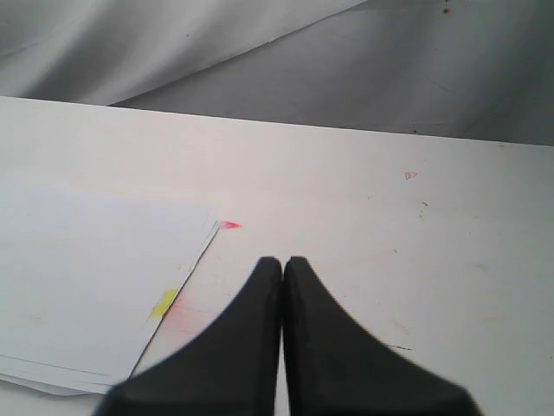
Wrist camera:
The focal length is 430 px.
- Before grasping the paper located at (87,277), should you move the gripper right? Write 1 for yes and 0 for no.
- 0
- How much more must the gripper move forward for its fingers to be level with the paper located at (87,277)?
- About 0.235 m along the axis.
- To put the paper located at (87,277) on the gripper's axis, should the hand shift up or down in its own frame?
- You'd move down.
